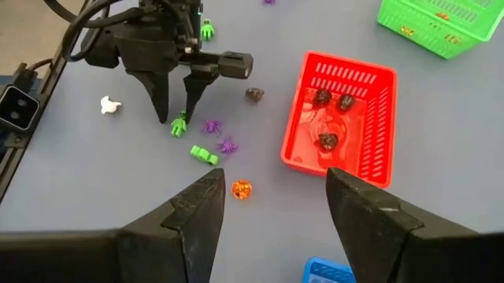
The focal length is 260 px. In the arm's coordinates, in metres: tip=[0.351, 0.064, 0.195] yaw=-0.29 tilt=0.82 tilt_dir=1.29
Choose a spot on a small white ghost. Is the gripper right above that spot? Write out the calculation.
Small white ghost: at (109, 105)
Spot straight below the gripper: (261, 235)
Gap right in the picture ~ -0.201 m
Gap up in the picture ~ 0.161 m
Picture right, in the arm's axes = (cos(yaw), sin(yaw)) = (cos(-0.29), sin(-0.29)) = (0.958, -0.286)
Picture up, in the arm's axes = (-sin(yaw), cos(yaw)) = (0.286, 0.958)
Move = gap right * picture right + gap up * picture up = -0.201 * (0.958, -0.286) + 0.161 * (0.286, 0.958) = (-0.147, 0.212) m
New position = tip + move = (0.351, 0.064) + (-0.147, 0.212) = (0.204, 0.276) m
Length of the move = sqrt((-0.147)**2 + 0.212**2) = 0.258 m
Lined up (within 0.02 m)? 0.258 >= 0.02, so no
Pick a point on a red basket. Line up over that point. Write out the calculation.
Red basket: at (370, 170)
Spot straight below the gripper: (261, 235)
Gap right in the picture ~ 0.125 m
Gap up in the picture ~ 0.067 m
Picture right, in the arm's axes = (cos(yaw), sin(yaw)) = (cos(-0.29), sin(-0.29)) = (0.958, -0.286)
Picture up, in the arm's axes = (-sin(yaw), cos(yaw)) = (0.286, 0.958)
Move = gap right * picture right + gap up * picture up = 0.125 * (0.958, -0.286) + 0.067 * (0.286, 0.958) = (0.139, 0.028) m
New position = tip + move = (0.351, 0.064) + (0.139, 0.028) = (0.490, 0.092) m
Length of the move = sqrt(0.139**2 + 0.028**2) = 0.142 m
Lined up before moving (within 0.02 m)? 0.142 >= 0.02, so no
